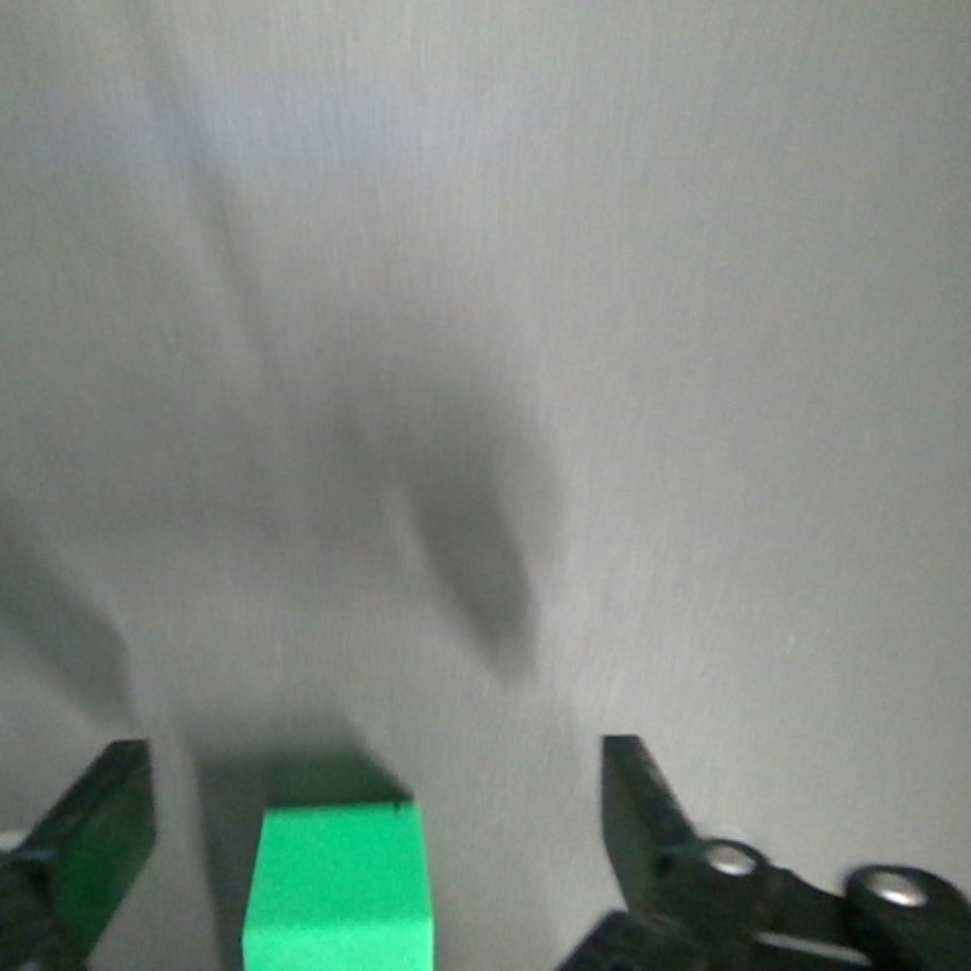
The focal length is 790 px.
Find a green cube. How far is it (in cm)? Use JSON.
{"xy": [336, 891], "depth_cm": 15.0}
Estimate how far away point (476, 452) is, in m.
0.157
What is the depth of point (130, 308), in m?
0.143
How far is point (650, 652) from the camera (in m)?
0.173
